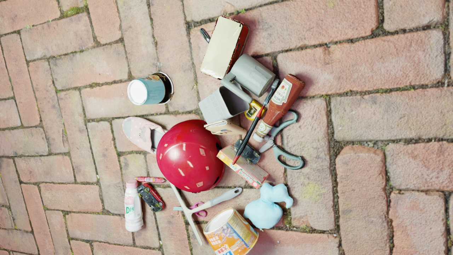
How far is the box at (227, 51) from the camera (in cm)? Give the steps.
Opposite edges: (234, 19), (213, 77)
Actual size across the line of sight: about 17.4 cm
Size in pixels = sqrt((234 - 213)^2 + (77 - 19)^2) = 62 px
Focal length: about 320 px
Distance from the camera = focal length * actual size / size in pixels = 320 * 17.4 / 62 = 89.8 cm
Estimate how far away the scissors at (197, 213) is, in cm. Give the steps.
Opposite edges: (174, 206), (206, 215)
Actual size across the line of sight: about 11.9 cm
Size in pixels = sqrt((206 - 174)^2 + (215 - 206)^2) = 33 px
Distance from the camera = focal length * actual size / size in pixels = 320 * 11.9 / 33 = 115.4 cm
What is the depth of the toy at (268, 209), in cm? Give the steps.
Opposite edges: (285, 185), (252, 224)
Actual size across the line of sight: about 15.5 cm
Size in pixels = sqrt((285 - 252)^2 + (224 - 185)^2) = 51 px
Distance from the camera = focal length * actual size / size in pixels = 320 * 15.5 / 51 = 97.3 cm
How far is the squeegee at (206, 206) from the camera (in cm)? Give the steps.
Opposite edges: (171, 188), (242, 188)
Actual size across the line of sight: about 23.4 cm
Size in pixels = 242 - 171 = 71 px
Distance from the camera = focal length * actual size / size in pixels = 320 * 23.4 / 71 = 105.5 cm
